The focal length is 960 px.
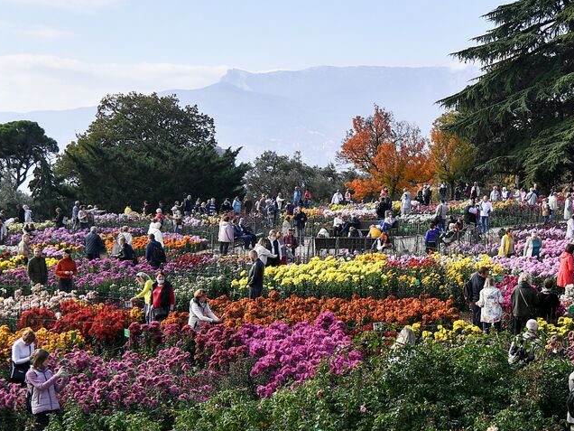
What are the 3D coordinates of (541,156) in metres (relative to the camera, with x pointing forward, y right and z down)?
(36.69, 9.91, -2.29)

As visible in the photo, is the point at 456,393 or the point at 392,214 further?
the point at 392,214

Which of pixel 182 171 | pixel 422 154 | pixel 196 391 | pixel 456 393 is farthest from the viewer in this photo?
pixel 422 154

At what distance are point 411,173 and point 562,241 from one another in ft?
101

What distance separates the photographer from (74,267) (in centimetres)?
1863

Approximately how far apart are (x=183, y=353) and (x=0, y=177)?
187 feet

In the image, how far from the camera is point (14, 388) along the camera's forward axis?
35.8ft

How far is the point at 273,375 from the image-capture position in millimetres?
11896

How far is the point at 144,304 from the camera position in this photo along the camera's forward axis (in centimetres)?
1630

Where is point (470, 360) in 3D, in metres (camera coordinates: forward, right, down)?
(9.63, 1.88, 1.49)

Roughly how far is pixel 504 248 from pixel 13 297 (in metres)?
10.5

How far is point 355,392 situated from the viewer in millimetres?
8893

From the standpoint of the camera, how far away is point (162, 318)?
15.0 metres

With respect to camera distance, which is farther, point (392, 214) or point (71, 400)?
point (392, 214)

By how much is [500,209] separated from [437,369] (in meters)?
20.1

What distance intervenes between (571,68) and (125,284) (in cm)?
2659

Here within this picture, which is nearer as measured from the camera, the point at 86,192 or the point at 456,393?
the point at 456,393

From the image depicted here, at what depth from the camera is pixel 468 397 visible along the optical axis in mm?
9178

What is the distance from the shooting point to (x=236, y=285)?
17907mm

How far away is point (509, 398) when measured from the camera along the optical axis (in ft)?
30.6

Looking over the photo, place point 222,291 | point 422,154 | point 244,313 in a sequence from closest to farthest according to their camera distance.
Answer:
1. point 244,313
2. point 222,291
3. point 422,154

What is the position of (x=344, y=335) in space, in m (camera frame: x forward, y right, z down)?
(13.11, 0.79, 1.66)

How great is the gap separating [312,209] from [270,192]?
64.3 ft
